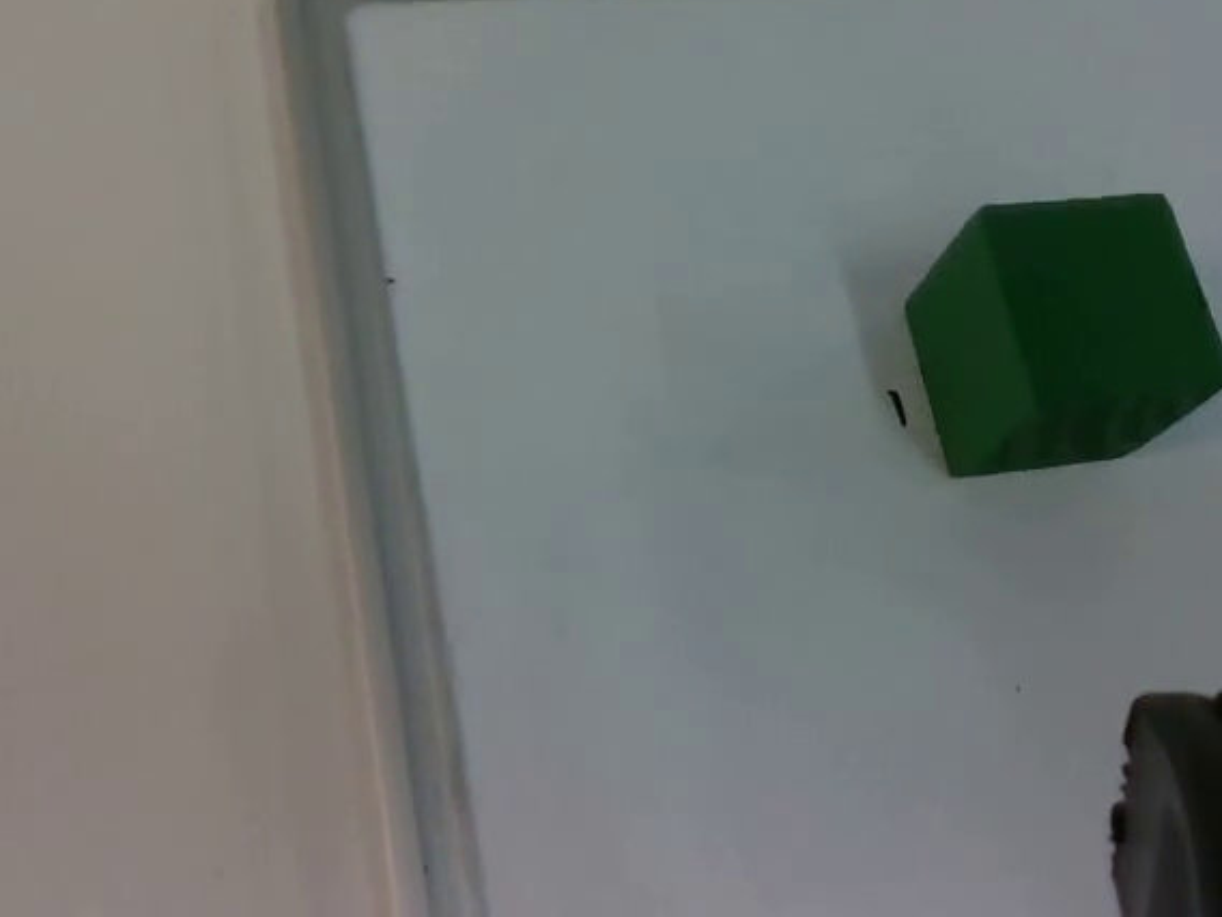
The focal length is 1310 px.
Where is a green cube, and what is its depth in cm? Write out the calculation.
Pixel: (1068, 332)
Opposite edges: (920, 369), (1201, 289)
Size in the image = sqrt((1201 - 920)**2 + (369 - 289)**2) = 292 px
Actual size ~ 6.9 cm
Distance = focal length * actual size / size in the image = 1310 * 6.9 / 292 = 31.0 cm
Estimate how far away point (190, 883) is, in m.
0.26
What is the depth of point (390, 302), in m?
0.32
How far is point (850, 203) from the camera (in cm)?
35.9
